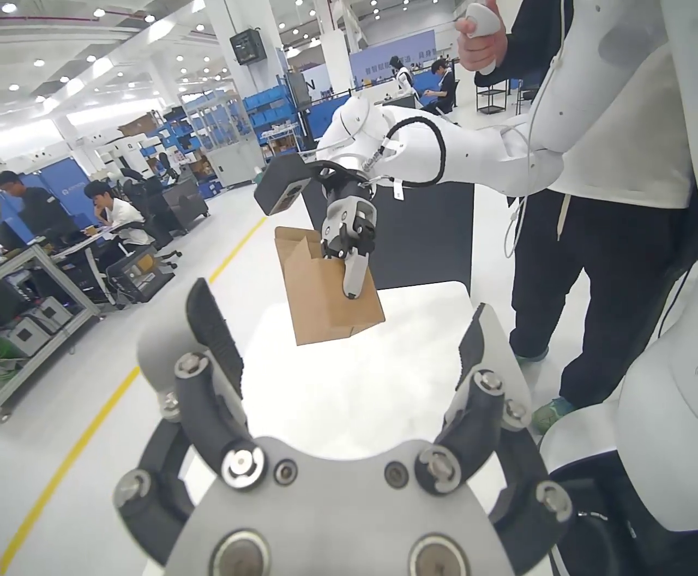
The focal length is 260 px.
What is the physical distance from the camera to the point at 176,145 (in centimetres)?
535.9

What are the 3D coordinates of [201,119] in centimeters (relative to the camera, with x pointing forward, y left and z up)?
(489.8, 270.9, 333.6)

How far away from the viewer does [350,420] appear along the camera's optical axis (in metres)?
0.49

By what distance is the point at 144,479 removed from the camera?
0.209 feet

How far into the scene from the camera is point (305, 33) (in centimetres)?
560.6

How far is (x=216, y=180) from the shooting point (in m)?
5.41

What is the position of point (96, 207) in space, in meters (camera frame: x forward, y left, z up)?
(2.450, 2.433, 0.834)

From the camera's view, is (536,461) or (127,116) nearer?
(536,461)

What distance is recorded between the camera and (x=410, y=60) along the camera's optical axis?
209.03 inches

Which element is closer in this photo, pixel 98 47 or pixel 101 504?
pixel 101 504

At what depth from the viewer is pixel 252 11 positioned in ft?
15.91

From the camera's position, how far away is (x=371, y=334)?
63.7 centimetres

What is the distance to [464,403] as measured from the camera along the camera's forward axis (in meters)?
0.08

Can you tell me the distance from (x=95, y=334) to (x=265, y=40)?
20.842 ft

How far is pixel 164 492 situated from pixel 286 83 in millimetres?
7174

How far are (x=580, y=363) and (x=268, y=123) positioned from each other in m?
6.84

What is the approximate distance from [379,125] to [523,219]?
1.915 ft

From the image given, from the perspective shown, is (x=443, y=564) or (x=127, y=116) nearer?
(x=443, y=564)

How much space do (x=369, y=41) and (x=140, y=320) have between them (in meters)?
7.23

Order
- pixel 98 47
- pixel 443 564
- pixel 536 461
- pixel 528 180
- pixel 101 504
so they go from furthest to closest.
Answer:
pixel 98 47 → pixel 101 504 → pixel 528 180 → pixel 536 461 → pixel 443 564

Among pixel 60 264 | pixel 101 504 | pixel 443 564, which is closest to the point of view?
pixel 443 564

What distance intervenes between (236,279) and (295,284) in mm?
2294

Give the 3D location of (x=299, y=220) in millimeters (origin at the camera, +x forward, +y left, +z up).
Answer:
(3162, 498, 858)
